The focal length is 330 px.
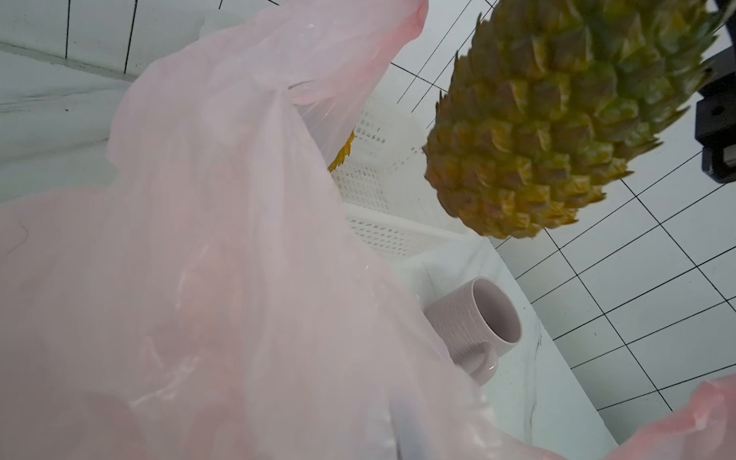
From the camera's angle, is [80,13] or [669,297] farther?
[669,297]

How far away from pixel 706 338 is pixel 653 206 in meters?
0.215

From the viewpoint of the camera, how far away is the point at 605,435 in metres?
0.565

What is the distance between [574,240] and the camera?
663 mm

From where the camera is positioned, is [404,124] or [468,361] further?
[404,124]

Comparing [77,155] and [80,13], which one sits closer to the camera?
[77,155]

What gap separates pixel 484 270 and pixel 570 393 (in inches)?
9.63

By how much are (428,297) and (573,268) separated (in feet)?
1.219

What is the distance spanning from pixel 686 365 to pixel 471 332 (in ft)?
1.472

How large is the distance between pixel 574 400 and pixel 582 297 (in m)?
0.186

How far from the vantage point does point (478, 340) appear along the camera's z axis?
391 mm

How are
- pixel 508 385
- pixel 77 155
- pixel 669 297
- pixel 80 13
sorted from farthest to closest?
pixel 669 297
pixel 508 385
pixel 80 13
pixel 77 155

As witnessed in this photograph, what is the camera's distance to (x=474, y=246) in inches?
26.69

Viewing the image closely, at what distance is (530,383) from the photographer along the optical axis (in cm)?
52.4

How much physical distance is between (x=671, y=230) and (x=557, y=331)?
0.273 metres

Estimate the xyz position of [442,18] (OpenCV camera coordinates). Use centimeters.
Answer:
(12.7, -33.3, 55.1)

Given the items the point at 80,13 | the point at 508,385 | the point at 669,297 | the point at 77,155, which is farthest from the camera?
the point at 669,297

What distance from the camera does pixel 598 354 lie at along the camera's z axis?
2.078ft

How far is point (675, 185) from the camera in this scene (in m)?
0.544

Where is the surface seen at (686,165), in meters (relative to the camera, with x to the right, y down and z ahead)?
(0.536, -0.102, 0.532)

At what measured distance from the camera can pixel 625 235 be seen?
1.961 ft

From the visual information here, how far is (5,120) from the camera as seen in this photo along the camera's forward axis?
0.299 meters

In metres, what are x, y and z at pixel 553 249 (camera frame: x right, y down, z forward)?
(0.397, 0.038, 0.694)
